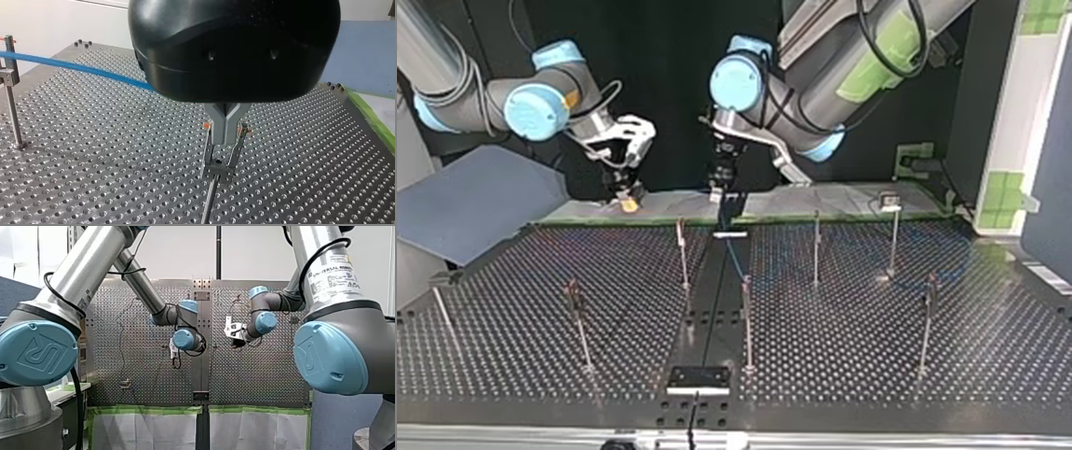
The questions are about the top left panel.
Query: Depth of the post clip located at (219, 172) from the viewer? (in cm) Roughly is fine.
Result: 26
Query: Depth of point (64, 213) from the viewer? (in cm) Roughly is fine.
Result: 34
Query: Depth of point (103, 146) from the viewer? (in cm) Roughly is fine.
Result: 46
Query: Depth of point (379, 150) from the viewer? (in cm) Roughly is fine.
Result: 58
